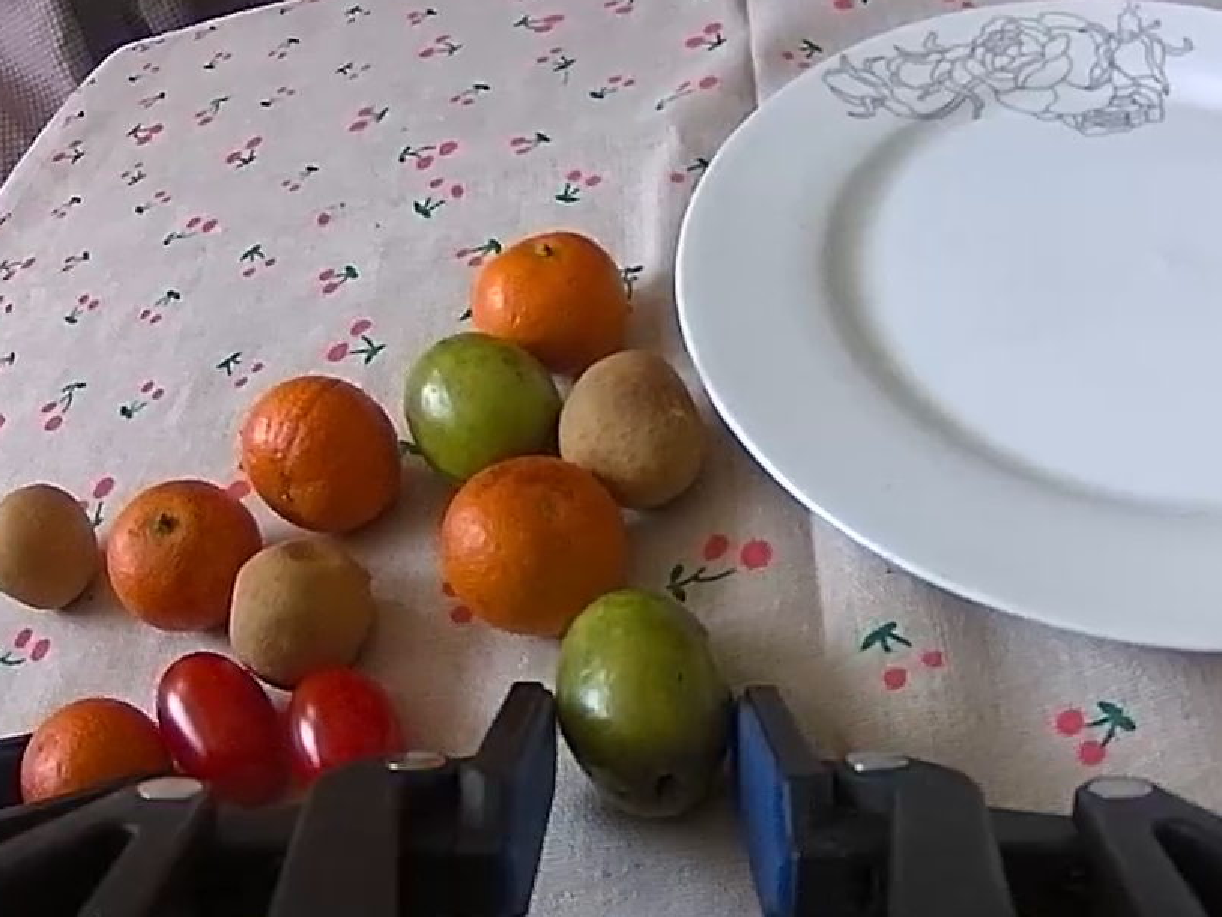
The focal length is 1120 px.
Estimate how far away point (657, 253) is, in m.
0.258
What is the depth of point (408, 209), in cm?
29.6
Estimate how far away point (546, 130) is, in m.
0.309
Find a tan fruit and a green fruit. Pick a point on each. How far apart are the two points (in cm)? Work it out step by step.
Tan fruit: pixel (632, 424), depth: about 19.7 cm
Green fruit: pixel (481, 397), depth: about 20.5 cm
Gap in the image plane: about 2.8 cm
Depth gap = 20.5 - 19.7 = 0.8 cm
Straight-line distance = sqrt(gap in the image plane^2 + depth gap^2) = sqrt(2.8^2 + 0.8^2) = 2.9 cm
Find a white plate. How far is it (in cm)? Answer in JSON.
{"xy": [1149, 323], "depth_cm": 20.5}
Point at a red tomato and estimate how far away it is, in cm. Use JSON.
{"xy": [221, 729], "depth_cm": 17.7}
